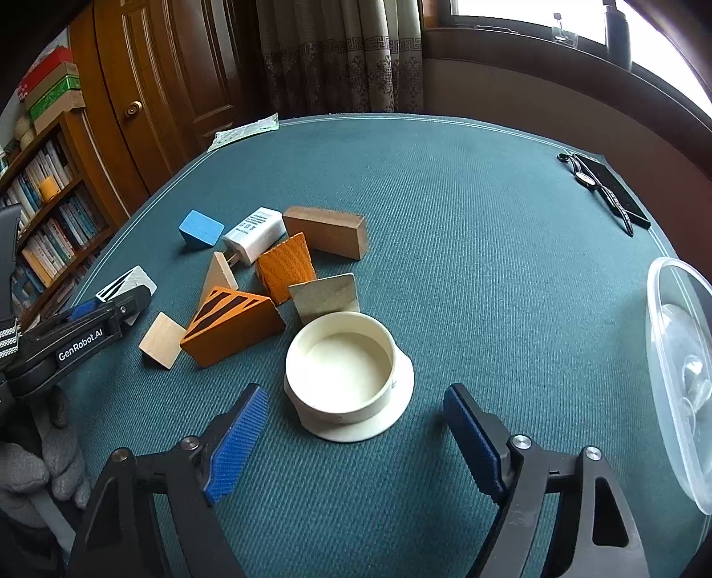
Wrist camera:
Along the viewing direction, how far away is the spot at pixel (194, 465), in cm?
6.1 cm
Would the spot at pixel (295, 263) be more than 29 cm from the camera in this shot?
no
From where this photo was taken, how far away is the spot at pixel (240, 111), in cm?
85.2 cm
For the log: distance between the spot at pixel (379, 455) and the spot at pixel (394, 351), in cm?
4.8 cm
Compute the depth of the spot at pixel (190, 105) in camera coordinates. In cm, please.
69.7 cm
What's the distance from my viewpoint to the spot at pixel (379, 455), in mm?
112 mm
